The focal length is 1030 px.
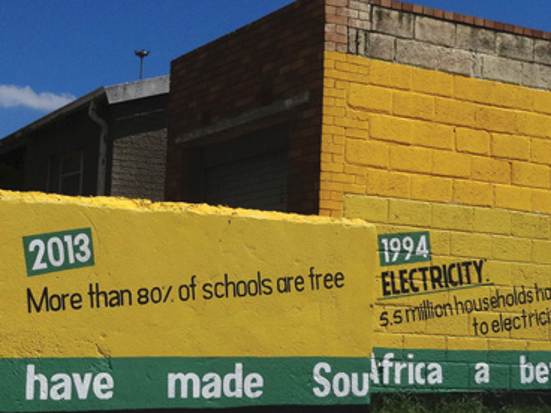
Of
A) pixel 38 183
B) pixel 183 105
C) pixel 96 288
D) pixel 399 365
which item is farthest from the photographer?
pixel 38 183

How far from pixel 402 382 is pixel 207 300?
1978 millimetres

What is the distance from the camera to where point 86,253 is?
6.77 meters

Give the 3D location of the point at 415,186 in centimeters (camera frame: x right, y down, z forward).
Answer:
(115, -17, 871)

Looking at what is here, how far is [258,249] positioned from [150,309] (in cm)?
95

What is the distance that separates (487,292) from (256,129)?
2.48m

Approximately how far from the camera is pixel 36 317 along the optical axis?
6.58m

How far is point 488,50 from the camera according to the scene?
9.29 meters

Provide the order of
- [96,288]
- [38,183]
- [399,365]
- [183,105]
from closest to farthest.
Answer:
[96,288] → [399,365] → [183,105] → [38,183]

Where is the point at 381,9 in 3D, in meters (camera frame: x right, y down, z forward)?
(0.88, -1.66, 8.79)

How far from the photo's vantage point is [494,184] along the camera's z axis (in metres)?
9.12

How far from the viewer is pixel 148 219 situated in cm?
707

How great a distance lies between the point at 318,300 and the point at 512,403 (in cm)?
231

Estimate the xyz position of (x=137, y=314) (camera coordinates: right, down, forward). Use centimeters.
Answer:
(-94, 73, 697)

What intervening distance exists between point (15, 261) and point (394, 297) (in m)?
3.23

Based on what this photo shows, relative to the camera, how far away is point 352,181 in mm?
8427

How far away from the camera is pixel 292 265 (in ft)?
25.0

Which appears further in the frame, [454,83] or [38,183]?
[38,183]

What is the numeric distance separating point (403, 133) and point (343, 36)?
3.13ft

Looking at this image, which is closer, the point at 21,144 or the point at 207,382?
the point at 207,382

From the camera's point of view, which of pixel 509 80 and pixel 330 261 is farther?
pixel 509 80

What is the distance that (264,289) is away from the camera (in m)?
7.48

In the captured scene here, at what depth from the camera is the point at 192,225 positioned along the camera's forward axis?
724 cm
